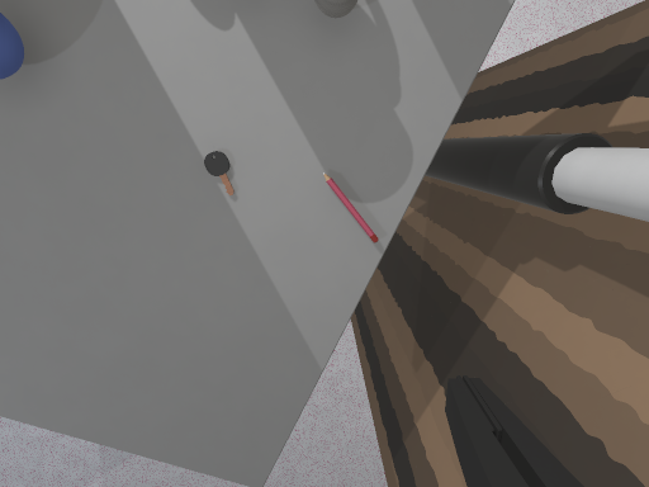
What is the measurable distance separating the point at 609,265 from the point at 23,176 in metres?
0.687

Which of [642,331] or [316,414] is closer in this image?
[642,331]

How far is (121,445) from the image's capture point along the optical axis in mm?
477

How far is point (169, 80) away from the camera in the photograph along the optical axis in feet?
1.118

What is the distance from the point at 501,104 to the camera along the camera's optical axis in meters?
0.793

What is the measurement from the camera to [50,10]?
0.319 metres

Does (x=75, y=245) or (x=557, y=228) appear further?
(x=557, y=228)

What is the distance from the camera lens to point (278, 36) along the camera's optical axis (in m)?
0.333

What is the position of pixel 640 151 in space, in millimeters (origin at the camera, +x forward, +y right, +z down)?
(283, 274, -80)

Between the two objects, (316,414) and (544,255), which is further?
(316,414)

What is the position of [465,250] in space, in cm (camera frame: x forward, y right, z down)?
(69.3, 30.0, 1.5)

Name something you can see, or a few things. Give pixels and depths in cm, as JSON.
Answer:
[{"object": "pencil", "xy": [350, 208], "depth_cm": 38.0}, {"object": "key", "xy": [219, 168], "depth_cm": 36.5}]

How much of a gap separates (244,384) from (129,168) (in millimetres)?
313

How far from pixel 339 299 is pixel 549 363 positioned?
0.921 ft

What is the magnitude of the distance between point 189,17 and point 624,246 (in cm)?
54.3

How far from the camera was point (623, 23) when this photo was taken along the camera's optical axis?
52.5cm

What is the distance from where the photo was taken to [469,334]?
58.0 centimetres

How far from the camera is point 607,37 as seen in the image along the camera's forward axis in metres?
0.545
